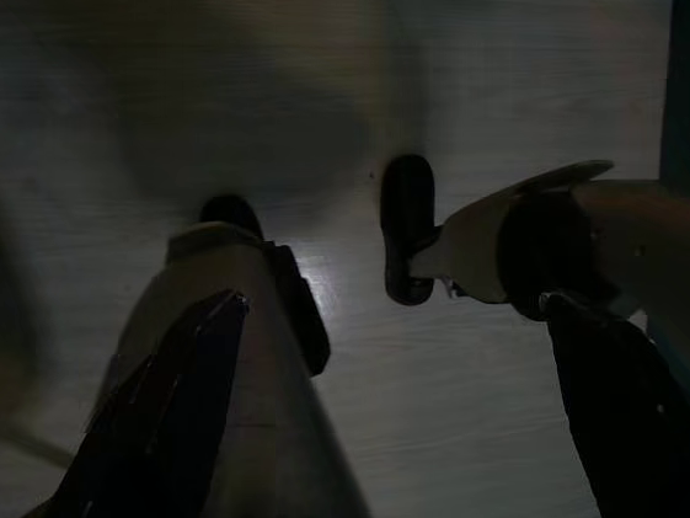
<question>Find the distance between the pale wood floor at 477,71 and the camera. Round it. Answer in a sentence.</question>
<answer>Seen from the camera, the pale wood floor at 477,71 lies at a depth of 62 centimetres.</answer>
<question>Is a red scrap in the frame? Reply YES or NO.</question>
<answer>NO</answer>
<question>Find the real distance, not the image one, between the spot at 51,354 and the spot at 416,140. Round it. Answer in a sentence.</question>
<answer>The spot at 416,140 lies at a distance from the spot at 51,354 of about 50 centimetres.</answer>
